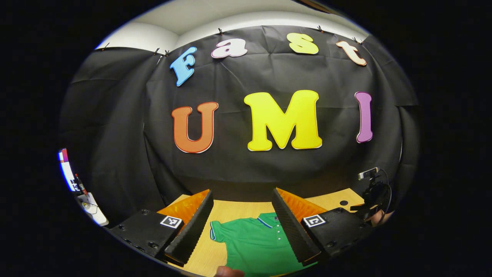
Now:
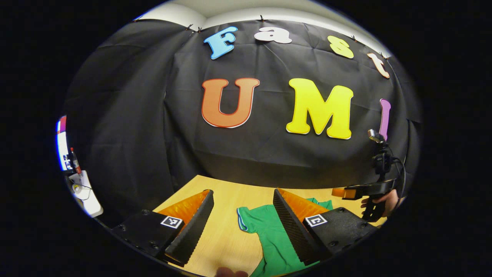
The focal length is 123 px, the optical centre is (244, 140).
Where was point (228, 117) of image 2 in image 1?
[196, 143]
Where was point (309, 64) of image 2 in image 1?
[266, 74]
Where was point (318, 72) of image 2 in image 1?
[275, 81]
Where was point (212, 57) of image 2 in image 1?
[177, 84]
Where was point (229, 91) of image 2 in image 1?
[193, 118]
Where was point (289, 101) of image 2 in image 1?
[247, 120]
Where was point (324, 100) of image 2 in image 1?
[284, 111]
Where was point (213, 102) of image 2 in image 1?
[182, 130]
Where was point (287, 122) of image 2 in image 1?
[248, 141]
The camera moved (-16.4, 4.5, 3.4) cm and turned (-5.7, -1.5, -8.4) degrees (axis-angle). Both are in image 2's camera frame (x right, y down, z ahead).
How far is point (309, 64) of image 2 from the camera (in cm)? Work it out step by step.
Match in image 1: (266, 74)
Lens distortion: too large to triangulate
Depth by eye ≈ 46.5 cm
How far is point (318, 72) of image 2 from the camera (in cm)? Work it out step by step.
Match in image 1: (275, 81)
Lens distortion: too large to triangulate
Depth by eye ≈ 45.7 cm
